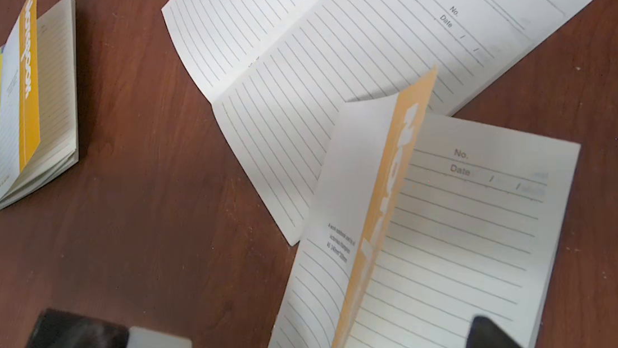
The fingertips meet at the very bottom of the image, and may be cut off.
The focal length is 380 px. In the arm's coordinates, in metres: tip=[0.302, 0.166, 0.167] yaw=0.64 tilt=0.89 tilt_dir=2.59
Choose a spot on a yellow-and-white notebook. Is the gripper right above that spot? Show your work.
Yellow-and-white notebook: pixel (430, 238)
Going straight down, the gripper lands at: (398, 303)
Error right in the image ≈ 0.022 m
Error up in the image ≈ 0.035 m
Image right, in the arm's axes = (cos(yaw), sin(yaw)) = (cos(0.64), sin(0.64)) = (0.802, 0.597)
Image up, in the arm's axes = (-sin(yaw), cos(yaw)) = (-0.597, 0.802)
Move = error right × image right + error up × image up = 0.022 × (0.802, 0.597) + 0.035 × (-0.597, 0.802) = (-0.003, 0.041) m
Goal = tip + move = (0.302, 0.166) + (-0.003, 0.041) = (0.299, 0.207) m
Distance to move = √((-0.003)² + 0.041²) = 0.041 m
Lined up (within 0.02 m)? 0.041 ≥ 0.02, so no
